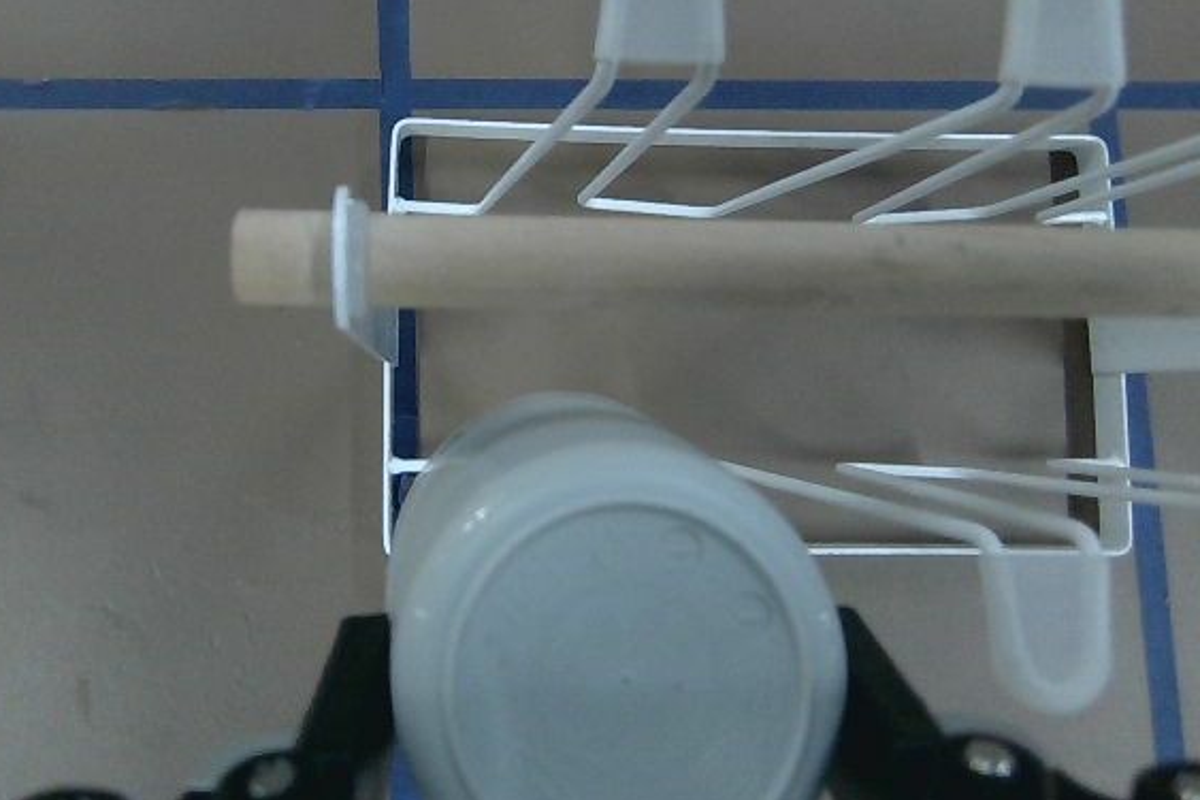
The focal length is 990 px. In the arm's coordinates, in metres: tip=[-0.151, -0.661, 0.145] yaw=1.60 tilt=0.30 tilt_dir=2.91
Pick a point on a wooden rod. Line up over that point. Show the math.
Wooden rod: at (425, 259)
Going straight down, the gripper lands at: (595, 658)
Gap right in the picture ~ -0.026 m
Gap up in the picture ~ 0.058 m
Picture right, in the arm's axes = (cos(yaw), sin(yaw)) = (cos(1.60), sin(1.60)) = (-0.029, 1.000)
Picture up, in the arm's axes = (-sin(yaw), cos(yaw)) = (-1.000, -0.029)
Move = gap right * picture right + gap up * picture up = -0.026 * (-0.029, 1.000) + 0.058 * (-1.000, -0.029) = (-0.057, -0.028) m
New position = tip + move = (-0.151, -0.661) + (-0.057, -0.028) = (-0.208, -0.689) m
Distance to move = sqrt((-0.057)**2 + (-0.028)**2) = 0.064 m
Lined up to begin with (within 0.02 m)? 0.064 >= 0.02, so no
